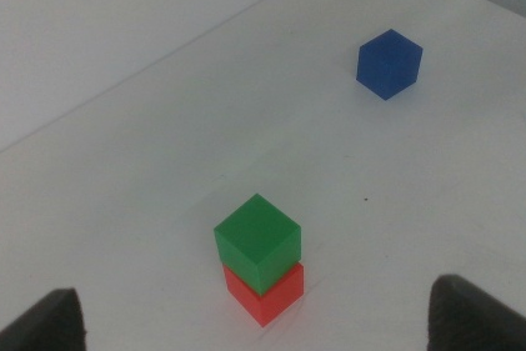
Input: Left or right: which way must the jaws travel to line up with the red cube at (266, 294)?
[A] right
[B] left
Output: [A] right
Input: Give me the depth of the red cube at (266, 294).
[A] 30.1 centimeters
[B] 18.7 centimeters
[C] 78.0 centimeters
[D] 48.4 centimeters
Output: [D] 48.4 centimeters
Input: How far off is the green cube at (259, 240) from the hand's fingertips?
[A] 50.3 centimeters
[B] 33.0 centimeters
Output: [B] 33.0 centimeters
